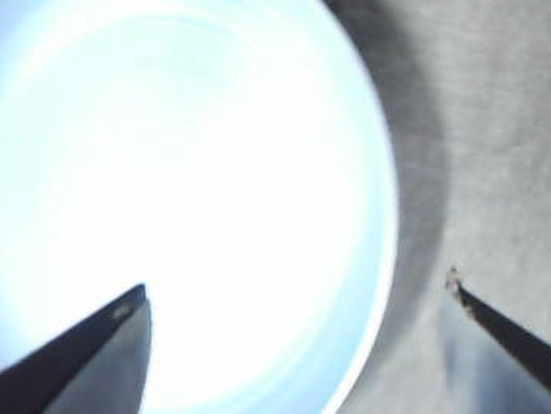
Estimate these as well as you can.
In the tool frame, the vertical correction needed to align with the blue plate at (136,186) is 3.0 centimeters down.
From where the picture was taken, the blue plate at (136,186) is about 26.4 centimeters away.
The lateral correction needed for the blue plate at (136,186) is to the left.
